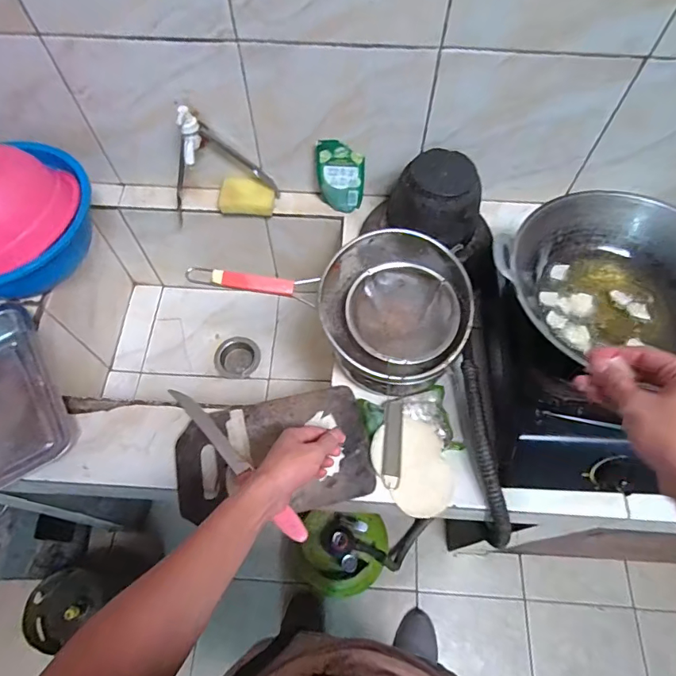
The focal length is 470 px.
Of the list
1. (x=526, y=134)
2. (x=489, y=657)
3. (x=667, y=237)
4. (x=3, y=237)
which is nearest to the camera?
(x=667, y=237)

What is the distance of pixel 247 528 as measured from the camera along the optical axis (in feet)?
1.589

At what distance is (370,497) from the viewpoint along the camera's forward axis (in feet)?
2.200

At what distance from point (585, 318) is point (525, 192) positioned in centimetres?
35.0

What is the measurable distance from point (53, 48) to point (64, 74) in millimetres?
40

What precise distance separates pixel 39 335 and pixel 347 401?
1.817 ft

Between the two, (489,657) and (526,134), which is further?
(489,657)

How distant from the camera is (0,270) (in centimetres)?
72.4

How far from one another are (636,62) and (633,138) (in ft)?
0.465

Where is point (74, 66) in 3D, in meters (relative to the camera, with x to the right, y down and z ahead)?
(-0.424, -0.437, 0.748)

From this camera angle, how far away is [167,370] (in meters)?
1.082

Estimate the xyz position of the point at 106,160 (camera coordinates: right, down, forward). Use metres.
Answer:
(-0.447, -0.343, 0.899)

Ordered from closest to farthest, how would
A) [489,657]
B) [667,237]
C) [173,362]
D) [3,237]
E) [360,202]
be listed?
[667,237] → [3,237] → [360,202] → [173,362] → [489,657]

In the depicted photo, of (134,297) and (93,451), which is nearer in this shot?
(93,451)

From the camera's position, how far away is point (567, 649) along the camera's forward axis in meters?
1.235

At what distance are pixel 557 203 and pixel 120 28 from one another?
2.269 feet

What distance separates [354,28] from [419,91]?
0.138 m

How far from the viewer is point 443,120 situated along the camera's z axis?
31.16 inches

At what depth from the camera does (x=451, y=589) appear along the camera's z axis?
4.232 feet

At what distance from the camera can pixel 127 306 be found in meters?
1.127

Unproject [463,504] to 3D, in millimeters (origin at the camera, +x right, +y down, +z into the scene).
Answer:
(183, 242, 677)

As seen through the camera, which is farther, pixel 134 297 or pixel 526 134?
pixel 134 297

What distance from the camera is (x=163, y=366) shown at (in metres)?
1.090
